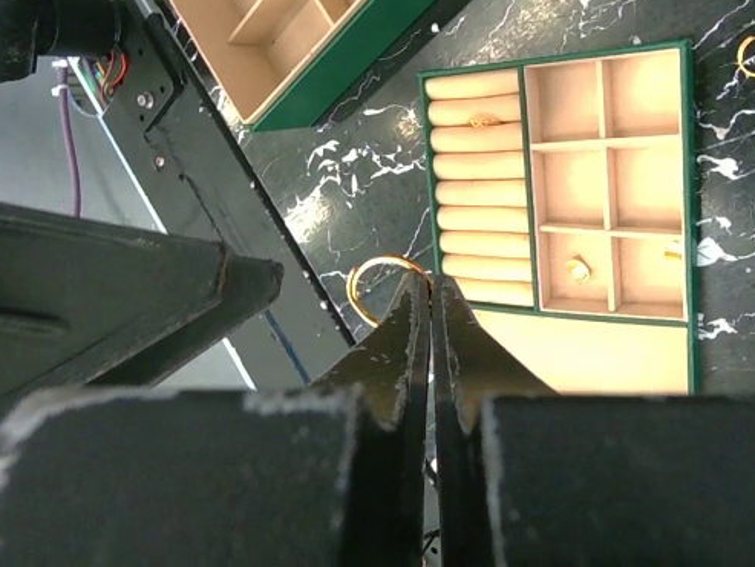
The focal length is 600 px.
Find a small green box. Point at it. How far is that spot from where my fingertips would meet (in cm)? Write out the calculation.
Where the fingertips would meet: pixel (430, 284), depth ≈ 14.9 cm
Small green box: pixel (565, 152), depth ≈ 34.6 cm
Ahead = object depth - fingertip depth = 34.6 - 14.9 = 19.7 cm
Right of the fingertips ≈ 7.5 cm
Down from the fingertips ≈ -5.0 cm
Straight-line distance = sqrt(ahead^2 + right^2 + down^2) = sqrt(19.7^2 + 7.5^2 + (-5.0)^2) = 21.7 cm
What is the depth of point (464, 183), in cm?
37.3
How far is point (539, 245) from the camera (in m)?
0.35
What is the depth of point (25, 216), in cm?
12.9
